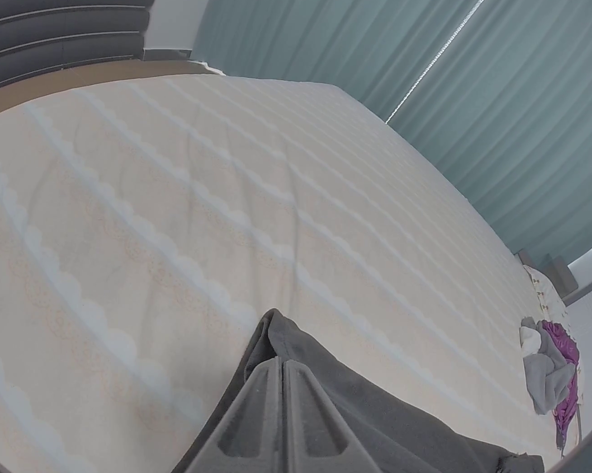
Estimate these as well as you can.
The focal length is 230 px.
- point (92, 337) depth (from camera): 4.3in
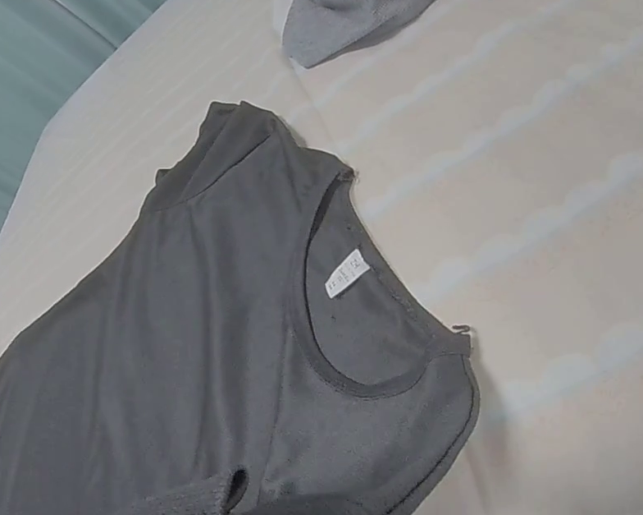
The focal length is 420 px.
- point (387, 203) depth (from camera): 11.7in
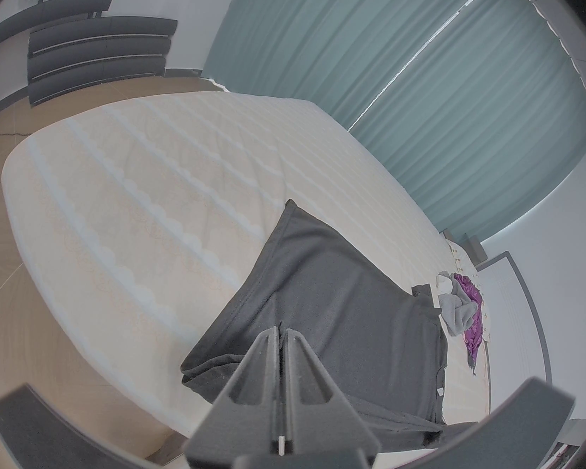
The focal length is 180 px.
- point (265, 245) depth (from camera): 9.7in
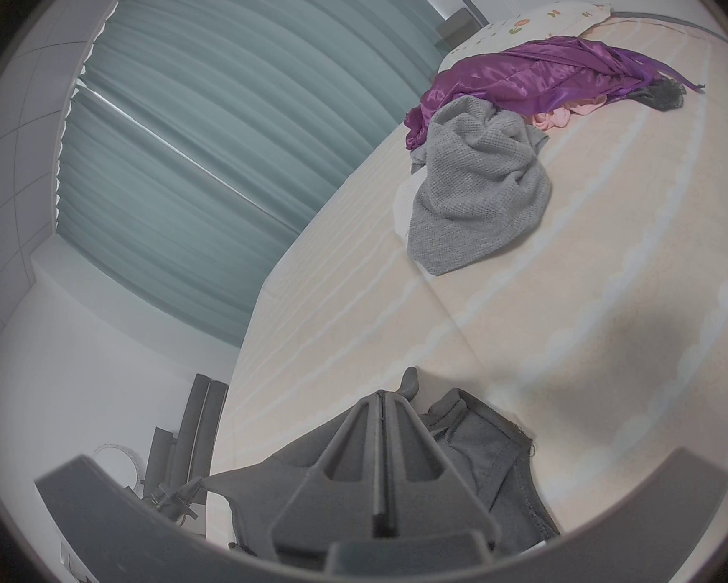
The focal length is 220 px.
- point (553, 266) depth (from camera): 5.5in
